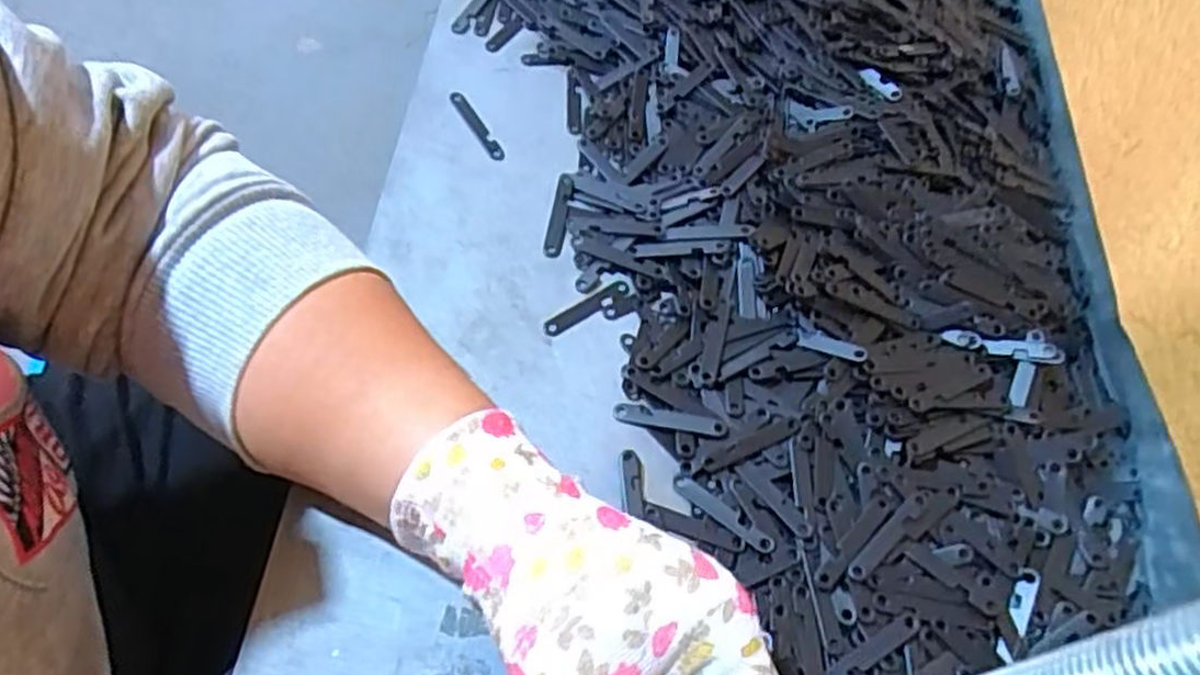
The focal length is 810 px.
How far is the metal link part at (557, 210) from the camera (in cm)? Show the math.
Edges: (568, 173), (550, 258)
True size ≈ 4.6 cm
Size in the image = √((568 − 550)² + (258 − 173)²) = 87 px
Depth = focal length × true size ÷ size in the image = 810 × 4.6 ÷ 87 = 42.8 cm
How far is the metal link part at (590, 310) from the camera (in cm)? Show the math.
Edges: (544, 332), (625, 285)
True size ≈ 4.7 cm
Size in the image = √((625 − 544)² + (332 − 285)²) = 94 px
Depth = focal length × true size ÷ size in the image = 810 × 4.7 ÷ 94 = 40.5 cm
